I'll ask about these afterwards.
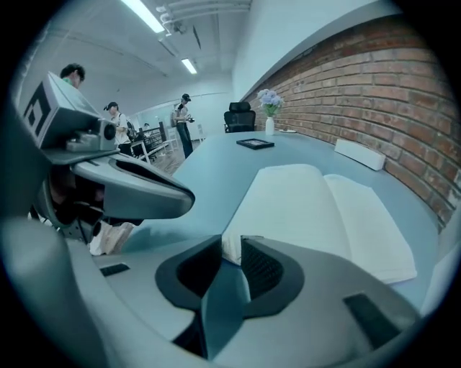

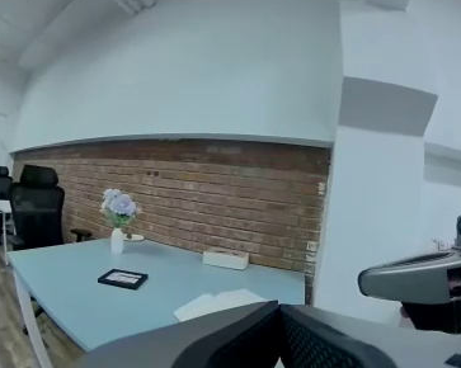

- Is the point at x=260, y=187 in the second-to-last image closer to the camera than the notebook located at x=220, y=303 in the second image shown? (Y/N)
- Y.
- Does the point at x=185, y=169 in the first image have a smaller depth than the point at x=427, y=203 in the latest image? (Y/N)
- Y.
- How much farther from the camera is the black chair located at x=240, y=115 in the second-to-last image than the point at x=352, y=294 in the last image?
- 99.3 cm.
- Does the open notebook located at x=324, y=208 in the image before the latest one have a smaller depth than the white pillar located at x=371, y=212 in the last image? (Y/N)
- Y.
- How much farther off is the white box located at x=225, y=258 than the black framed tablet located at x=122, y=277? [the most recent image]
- Around 24.6 cm.
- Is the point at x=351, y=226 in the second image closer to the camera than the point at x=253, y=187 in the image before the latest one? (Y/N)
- N.
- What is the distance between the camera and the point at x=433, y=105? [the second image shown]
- Around 46.9 cm.
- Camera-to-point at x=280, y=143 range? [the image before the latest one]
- Around 48.0 cm.
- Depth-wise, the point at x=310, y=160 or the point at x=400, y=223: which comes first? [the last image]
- The point at x=400, y=223.
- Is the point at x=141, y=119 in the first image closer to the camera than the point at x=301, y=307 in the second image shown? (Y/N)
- N.
